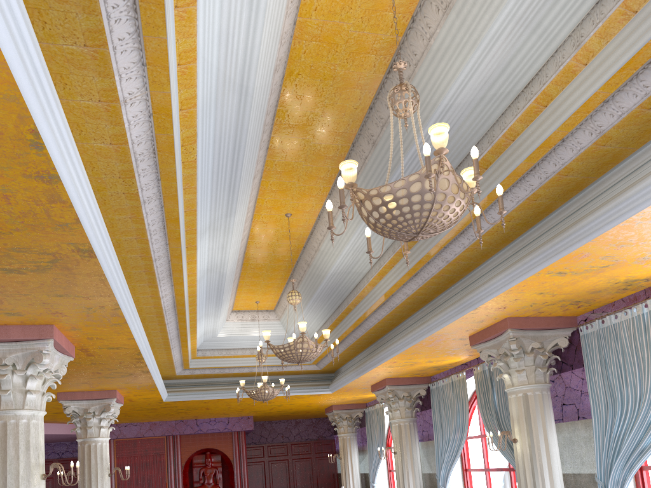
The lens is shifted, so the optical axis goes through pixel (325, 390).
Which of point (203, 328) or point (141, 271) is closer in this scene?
point (141, 271)

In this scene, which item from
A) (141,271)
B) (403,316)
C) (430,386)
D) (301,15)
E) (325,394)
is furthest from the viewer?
(325,394)

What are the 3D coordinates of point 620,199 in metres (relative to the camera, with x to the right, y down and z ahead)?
(2.27, -1.47, 4.19)

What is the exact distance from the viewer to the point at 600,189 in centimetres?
477

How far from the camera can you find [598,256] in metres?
5.05

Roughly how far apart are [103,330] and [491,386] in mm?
6295

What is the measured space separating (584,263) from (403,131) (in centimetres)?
214

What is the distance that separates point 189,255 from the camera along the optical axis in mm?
6406

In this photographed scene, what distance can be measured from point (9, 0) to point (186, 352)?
8791 millimetres

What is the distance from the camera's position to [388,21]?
14.1 ft

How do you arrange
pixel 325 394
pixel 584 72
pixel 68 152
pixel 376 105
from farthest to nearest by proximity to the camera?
pixel 325 394 → pixel 376 105 → pixel 584 72 → pixel 68 152

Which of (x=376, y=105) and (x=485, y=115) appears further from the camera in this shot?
(x=376, y=105)

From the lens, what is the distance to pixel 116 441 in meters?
17.0

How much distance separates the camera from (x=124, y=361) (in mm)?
7971

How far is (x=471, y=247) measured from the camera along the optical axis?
6078 mm

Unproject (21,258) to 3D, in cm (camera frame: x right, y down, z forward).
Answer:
(-228, -99, 409)

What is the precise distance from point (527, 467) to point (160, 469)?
12.7 meters

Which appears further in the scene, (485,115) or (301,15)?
(485,115)

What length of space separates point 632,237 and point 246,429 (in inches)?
558

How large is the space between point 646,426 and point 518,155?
3574mm

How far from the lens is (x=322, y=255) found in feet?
26.9

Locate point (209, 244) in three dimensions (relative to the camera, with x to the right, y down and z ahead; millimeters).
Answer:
(-1485, -1861, 6967)

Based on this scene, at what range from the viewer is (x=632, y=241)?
15.6ft
